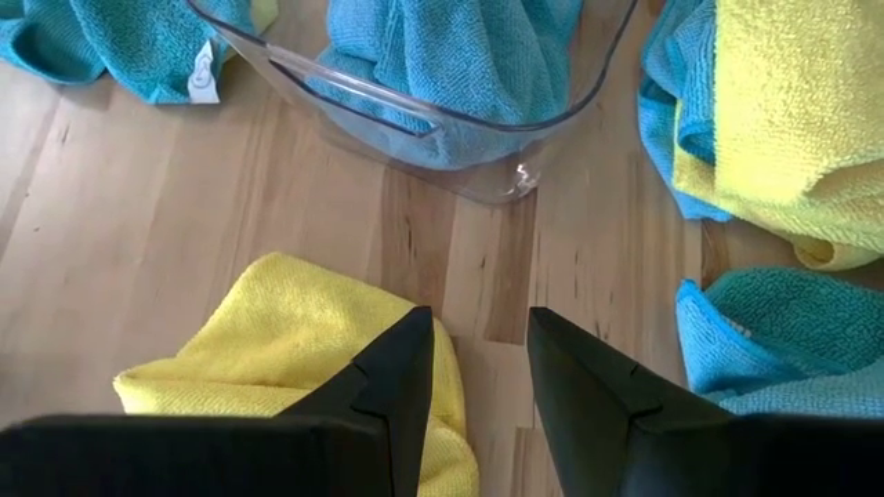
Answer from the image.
(1) The teal towel near (781,330) is fixed in place; which horizontal direction should the yellow cloth near (299,316) be shifted to reach it?
Solution: right
(2) Relative position in the image: is the white tag near (200,83) right or left of the teal towel near (781,330)?
Solution: left
(3) To be placed on the white tag near (200,83), does the teal towel near (781,330) have to go down or up in the frame?
Solution: up
(4) To be placed on the white tag near (200,83), does the yellow cloth near (299,316) have to go down or up in the frame?
Solution: up
